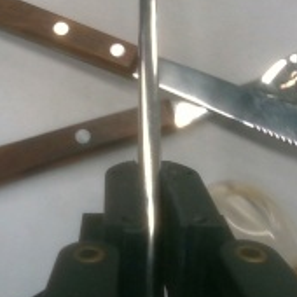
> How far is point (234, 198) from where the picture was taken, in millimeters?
151 millimeters
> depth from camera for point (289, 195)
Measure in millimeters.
152 millimeters
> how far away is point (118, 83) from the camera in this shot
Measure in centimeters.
16.7 centimeters
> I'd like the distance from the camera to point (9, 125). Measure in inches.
6.4 inches
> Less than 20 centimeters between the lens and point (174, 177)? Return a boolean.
true
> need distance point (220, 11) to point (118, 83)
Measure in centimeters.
5.8 centimeters
